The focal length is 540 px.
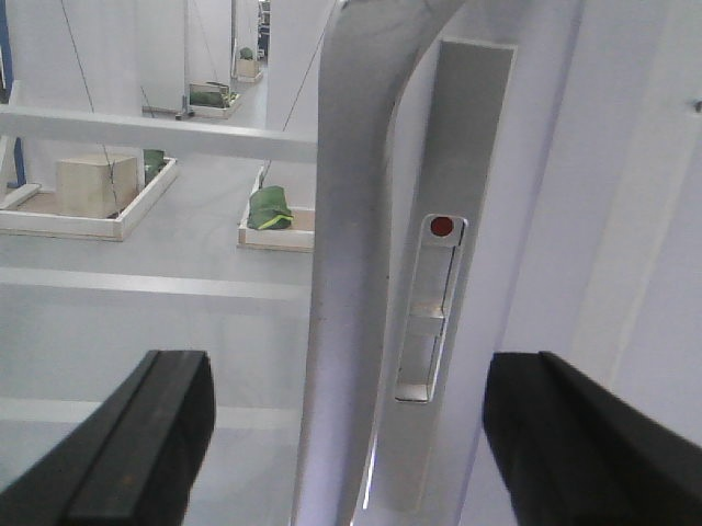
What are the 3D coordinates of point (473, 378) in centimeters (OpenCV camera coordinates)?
(5.5, 5.9, 23.4)

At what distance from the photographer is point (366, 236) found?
0.531ft

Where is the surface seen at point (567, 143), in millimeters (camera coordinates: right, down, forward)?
(81, -37, 199)

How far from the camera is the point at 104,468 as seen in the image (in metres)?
0.078

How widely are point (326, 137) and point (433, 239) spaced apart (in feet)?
0.260

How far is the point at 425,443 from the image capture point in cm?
23.9

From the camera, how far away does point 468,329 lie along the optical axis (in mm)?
225

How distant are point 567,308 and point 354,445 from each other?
10.6 centimetres

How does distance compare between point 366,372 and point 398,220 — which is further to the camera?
point 398,220

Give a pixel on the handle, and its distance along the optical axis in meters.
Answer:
[351,274], 0.166 meters

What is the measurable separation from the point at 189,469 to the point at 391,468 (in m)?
0.155

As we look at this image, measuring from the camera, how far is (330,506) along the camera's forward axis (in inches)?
7.70

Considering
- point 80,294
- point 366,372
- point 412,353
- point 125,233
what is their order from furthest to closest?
point 80,294
point 125,233
point 412,353
point 366,372

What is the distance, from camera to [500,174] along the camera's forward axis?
20.1cm

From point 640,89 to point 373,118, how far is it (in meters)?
0.114

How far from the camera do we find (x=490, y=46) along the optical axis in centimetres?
18.2

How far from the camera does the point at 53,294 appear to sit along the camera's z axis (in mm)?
250

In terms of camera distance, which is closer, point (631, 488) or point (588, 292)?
point (631, 488)
